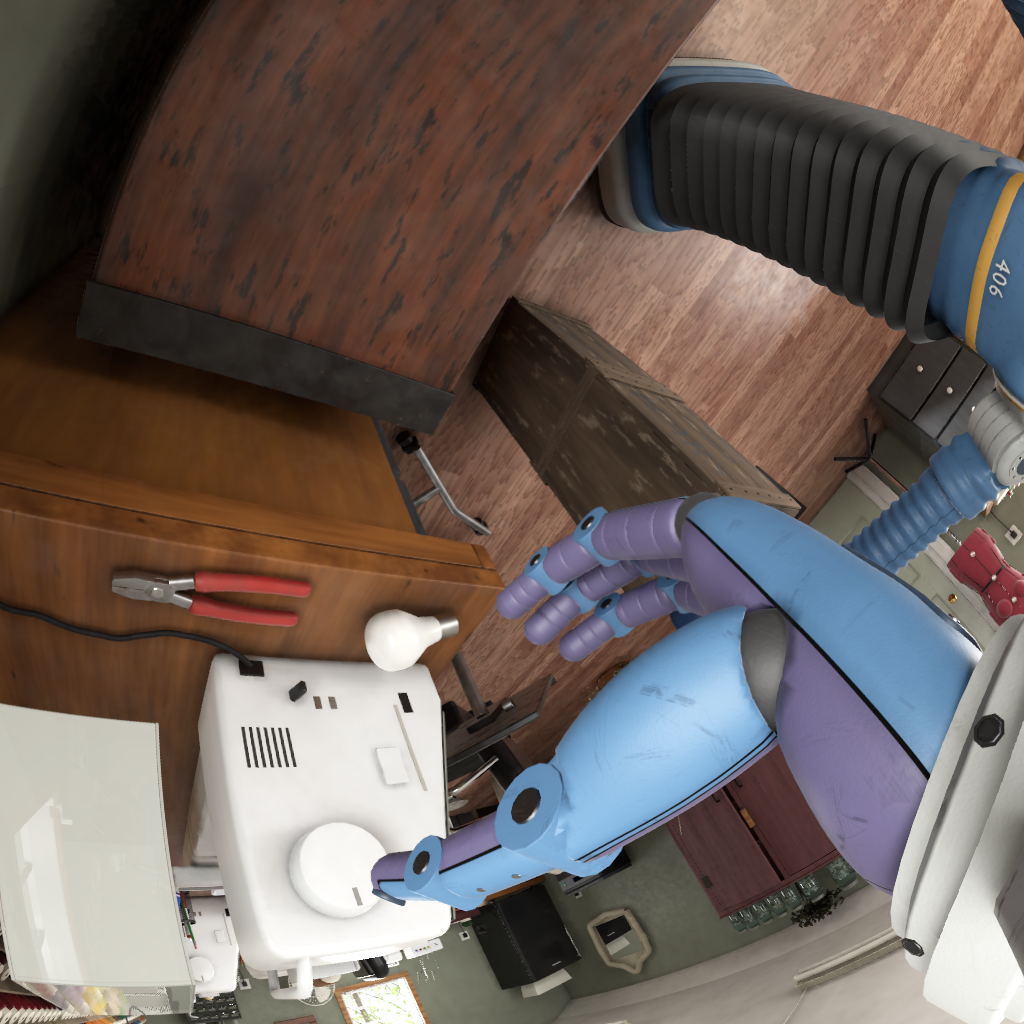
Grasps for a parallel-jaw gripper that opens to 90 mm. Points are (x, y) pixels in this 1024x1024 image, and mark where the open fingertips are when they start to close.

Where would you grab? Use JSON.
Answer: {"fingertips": [[195, 618], [206, 553]]}

